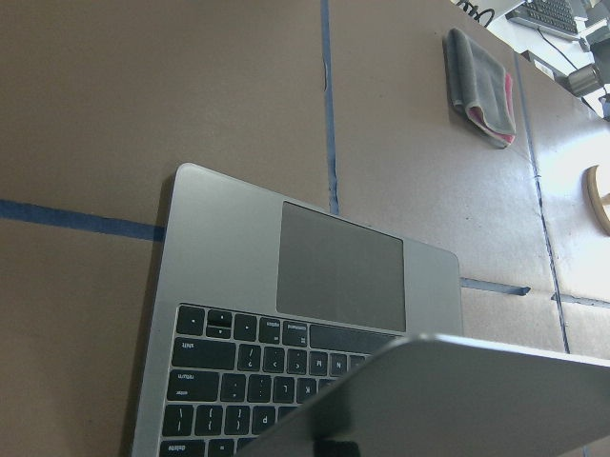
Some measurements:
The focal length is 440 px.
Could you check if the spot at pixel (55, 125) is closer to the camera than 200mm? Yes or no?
no

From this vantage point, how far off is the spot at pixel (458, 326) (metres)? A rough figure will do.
0.44

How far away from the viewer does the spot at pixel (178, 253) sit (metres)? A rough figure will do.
0.28

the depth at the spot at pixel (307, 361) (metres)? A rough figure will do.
0.32

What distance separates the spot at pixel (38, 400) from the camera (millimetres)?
221

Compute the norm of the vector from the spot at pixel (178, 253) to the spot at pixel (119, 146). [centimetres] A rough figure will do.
8

